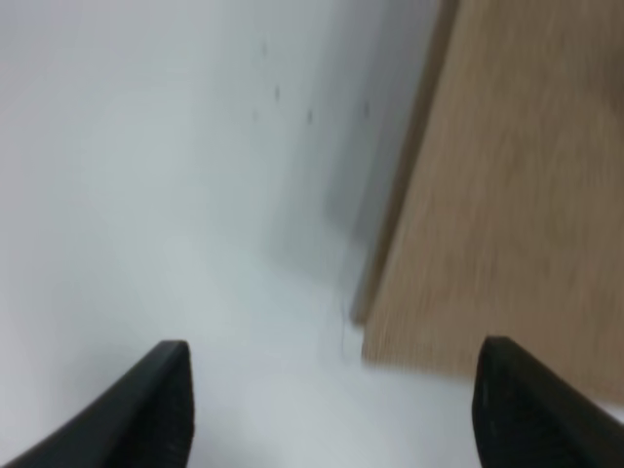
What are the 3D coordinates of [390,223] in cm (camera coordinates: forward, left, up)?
(36.4, -4.9, 0.5)

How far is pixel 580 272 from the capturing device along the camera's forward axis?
0.334m

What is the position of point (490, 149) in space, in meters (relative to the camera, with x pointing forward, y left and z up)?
(0.323, -0.097, 0.044)

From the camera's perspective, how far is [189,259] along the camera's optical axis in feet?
1.215

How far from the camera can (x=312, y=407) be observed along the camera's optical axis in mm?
384

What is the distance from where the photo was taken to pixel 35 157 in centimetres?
36.2

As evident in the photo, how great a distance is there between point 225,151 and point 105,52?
0.089 metres

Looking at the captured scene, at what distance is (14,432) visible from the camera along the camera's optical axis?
38.6 centimetres

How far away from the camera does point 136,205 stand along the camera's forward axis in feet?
1.199

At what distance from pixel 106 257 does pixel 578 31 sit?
29.9 cm

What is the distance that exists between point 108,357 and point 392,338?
0.596 ft

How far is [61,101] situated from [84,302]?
123 millimetres

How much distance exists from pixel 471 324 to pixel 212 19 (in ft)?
0.746

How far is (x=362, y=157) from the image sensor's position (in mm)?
359

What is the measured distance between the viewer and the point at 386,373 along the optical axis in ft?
1.247

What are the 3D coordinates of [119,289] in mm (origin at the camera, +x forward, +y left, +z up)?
(374, 120, -36)

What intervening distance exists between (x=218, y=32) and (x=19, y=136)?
0.136 meters

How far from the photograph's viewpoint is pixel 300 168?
0.360 metres
